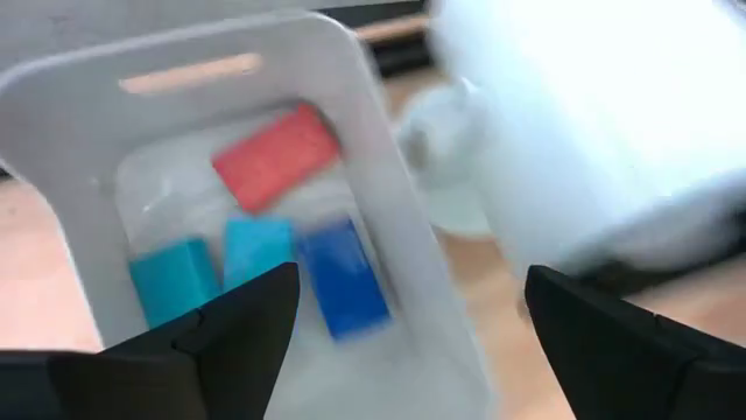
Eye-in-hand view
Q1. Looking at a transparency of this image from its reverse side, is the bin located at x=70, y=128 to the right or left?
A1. Right.

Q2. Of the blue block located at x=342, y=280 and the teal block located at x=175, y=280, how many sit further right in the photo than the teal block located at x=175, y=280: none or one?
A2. One.

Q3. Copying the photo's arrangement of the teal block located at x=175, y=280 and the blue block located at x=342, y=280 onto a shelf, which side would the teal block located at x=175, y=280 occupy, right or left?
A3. Left.

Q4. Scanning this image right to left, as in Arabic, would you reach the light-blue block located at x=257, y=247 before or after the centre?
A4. After.

